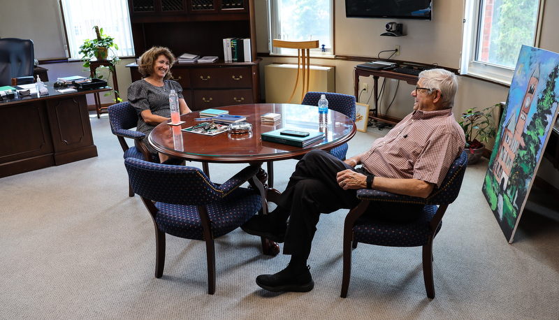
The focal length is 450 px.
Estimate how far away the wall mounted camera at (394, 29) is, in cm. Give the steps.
Edge pixels: (380, 33), (404, 35)
Real span ≈ 25.3 cm
Apparent span = √((404 − 380)² + (35 − 33)²) = 24 px
Depth = focal length × real span / apparent span = 450 × 25.3 / 24 = 474.4 cm
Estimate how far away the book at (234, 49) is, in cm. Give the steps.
Edge pixels: (234, 38), (233, 61)
Real span ≈ 30.3 cm
Apparent span = √((234 − 233)² + (61 − 38)²) = 23 px
Depth = focal length × real span / apparent span = 450 × 30.3 / 23 = 592.8 cm
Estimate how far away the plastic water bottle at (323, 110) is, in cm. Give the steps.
Edge pixels: (323, 93), (323, 127)
Real span ≈ 22.6 cm
Apparent span = 127 − 93 = 34 px
Depth = focal length × real span / apparent span = 450 × 22.6 / 34 = 299.1 cm
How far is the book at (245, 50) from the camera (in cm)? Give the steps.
Edge pixels: (243, 38), (244, 62)
Real span ≈ 30.0 cm
Apparent span = √((244 − 243)² + (62 − 38)²) = 24 px
Depth = focal length × real span / apparent span = 450 × 30.0 / 24 = 562.5 cm
